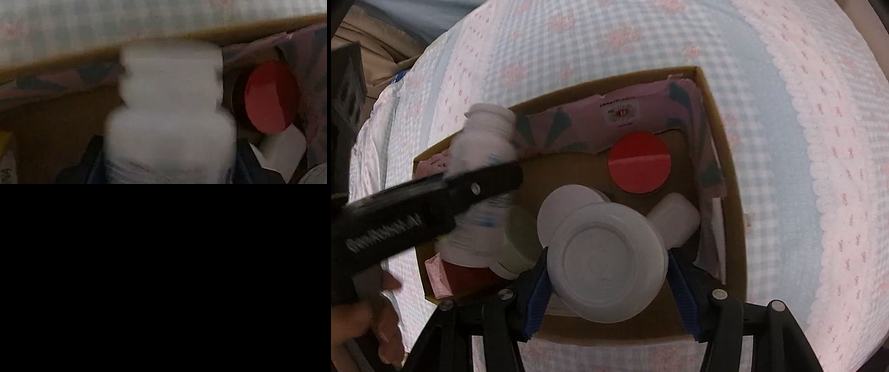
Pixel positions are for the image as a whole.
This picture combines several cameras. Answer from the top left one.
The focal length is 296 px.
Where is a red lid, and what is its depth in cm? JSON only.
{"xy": [270, 95], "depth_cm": 18.7}
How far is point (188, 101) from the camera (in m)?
0.090
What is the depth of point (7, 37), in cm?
17.0
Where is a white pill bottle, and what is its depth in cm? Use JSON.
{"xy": [171, 175], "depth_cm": 8.5}
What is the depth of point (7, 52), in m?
0.169
